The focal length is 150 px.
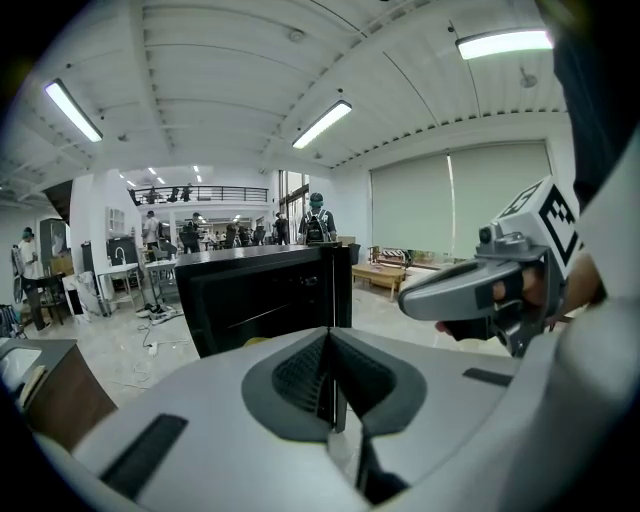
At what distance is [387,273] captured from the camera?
8.202ft

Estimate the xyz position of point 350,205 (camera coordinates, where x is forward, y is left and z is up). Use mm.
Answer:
(3612, -708, 1250)

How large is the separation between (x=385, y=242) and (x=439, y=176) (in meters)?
1.72

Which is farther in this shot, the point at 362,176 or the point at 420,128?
the point at 362,176

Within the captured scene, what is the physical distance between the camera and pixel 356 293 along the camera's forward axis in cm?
274.4

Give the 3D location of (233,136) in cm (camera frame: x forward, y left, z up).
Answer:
(204.0, 157.1, 212.3)

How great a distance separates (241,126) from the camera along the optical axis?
6.008 feet

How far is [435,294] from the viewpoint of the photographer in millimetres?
103

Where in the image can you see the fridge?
(265,300)

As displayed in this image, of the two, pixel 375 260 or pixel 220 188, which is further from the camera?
pixel 220 188

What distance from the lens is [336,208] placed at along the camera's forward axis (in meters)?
3.97

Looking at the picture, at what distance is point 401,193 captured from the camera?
275.6cm

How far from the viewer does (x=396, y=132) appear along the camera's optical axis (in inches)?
82.98

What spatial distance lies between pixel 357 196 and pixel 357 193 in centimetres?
7.4

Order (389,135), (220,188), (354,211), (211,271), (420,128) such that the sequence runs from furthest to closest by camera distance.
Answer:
1. (220,188)
2. (354,211)
3. (389,135)
4. (420,128)
5. (211,271)

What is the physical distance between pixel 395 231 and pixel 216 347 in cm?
335.2

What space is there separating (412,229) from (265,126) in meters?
3.25

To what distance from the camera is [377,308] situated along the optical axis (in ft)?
6.97
